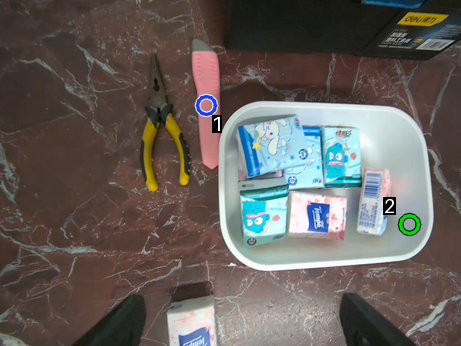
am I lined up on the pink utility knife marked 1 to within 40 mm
nope
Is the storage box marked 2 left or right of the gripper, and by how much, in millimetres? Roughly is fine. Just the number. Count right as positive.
+205
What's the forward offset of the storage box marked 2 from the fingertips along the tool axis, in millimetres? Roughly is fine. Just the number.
145
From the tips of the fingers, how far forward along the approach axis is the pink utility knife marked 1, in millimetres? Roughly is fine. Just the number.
219
